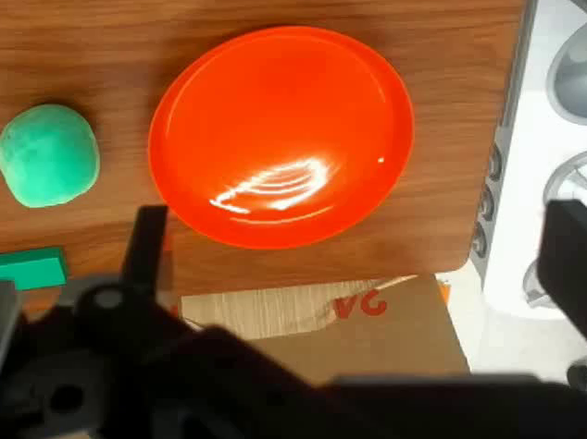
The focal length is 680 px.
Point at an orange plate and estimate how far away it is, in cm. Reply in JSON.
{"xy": [284, 115], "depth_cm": 46.9}
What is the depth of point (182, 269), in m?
0.549
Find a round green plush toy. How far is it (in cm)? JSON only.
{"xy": [49, 160], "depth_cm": 41.0}
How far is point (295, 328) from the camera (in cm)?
57.2
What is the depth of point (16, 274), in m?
0.517
